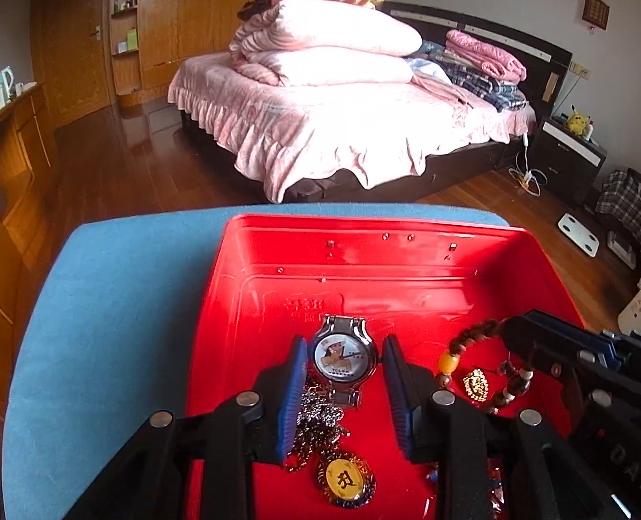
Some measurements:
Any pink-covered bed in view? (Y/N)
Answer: Y
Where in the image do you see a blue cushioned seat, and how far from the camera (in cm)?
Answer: <119, 305>, 21.6 centimetres
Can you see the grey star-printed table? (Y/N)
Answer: N
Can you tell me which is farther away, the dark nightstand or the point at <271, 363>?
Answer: the dark nightstand
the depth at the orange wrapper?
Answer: I don't see any orange wrapper in this image.
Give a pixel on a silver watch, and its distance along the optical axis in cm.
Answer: <342, 358>, 11.8 centimetres
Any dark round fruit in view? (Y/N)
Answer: N
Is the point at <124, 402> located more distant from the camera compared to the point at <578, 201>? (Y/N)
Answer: N
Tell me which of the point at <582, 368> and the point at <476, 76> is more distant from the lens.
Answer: the point at <476, 76>
